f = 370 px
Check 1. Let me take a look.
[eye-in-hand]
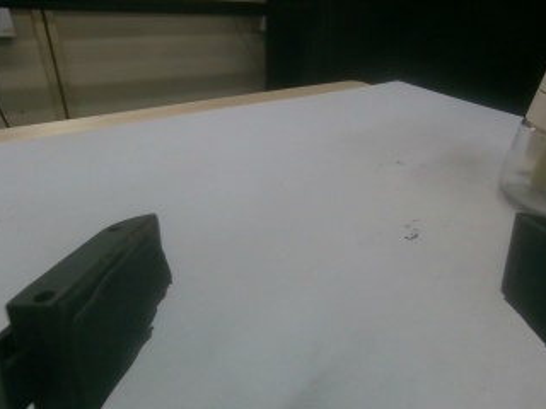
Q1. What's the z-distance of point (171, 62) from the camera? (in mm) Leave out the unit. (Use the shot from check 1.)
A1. 1578

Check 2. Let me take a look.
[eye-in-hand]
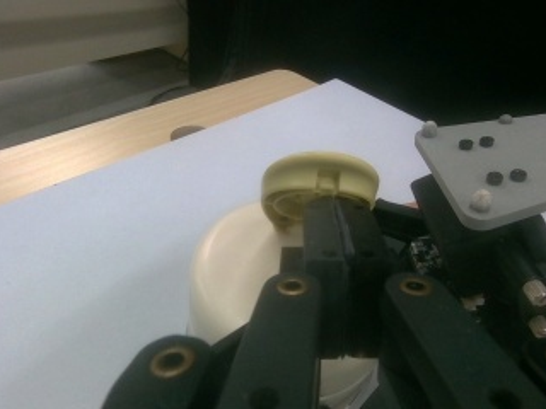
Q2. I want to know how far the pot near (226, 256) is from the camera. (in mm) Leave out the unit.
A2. 120

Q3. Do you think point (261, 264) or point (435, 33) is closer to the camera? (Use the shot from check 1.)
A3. point (261, 264)

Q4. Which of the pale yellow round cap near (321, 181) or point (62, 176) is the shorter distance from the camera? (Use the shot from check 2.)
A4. pale yellow round cap near (321, 181)

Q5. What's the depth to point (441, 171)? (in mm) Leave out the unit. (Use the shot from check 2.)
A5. 112

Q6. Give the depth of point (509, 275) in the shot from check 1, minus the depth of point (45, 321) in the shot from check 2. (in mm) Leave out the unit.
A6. -141

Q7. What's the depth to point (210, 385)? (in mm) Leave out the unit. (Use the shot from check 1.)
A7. 161

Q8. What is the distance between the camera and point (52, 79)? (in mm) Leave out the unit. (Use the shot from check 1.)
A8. 1316

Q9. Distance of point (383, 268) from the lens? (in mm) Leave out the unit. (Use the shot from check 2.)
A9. 77

